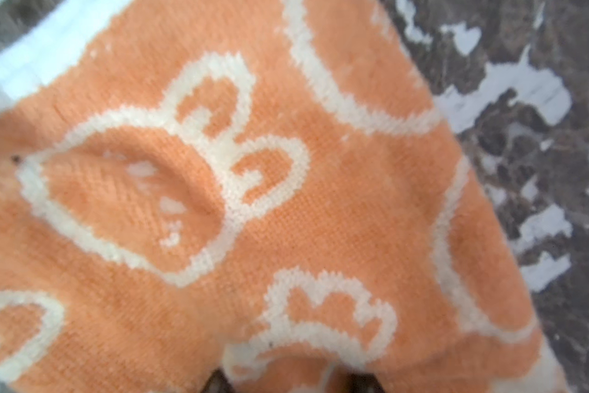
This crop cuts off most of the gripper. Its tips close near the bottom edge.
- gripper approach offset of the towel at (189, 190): 12 mm
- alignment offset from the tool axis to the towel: 25 mm left, 55 mm up
